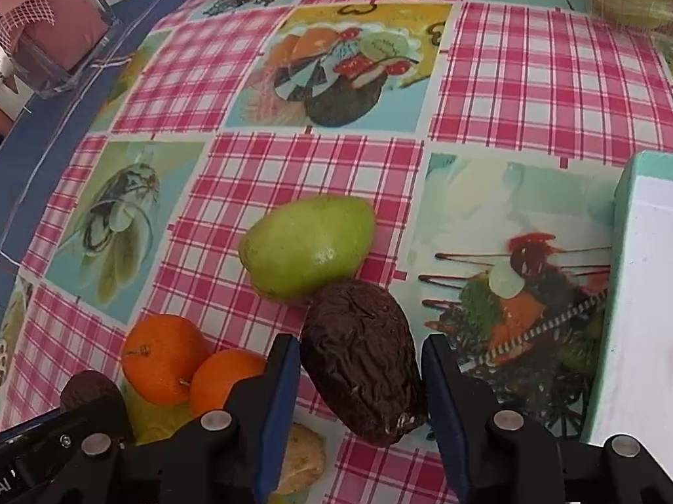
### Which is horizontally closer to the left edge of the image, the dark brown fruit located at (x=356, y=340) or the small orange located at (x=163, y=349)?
The small orange

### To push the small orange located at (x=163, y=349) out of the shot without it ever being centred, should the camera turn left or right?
Right

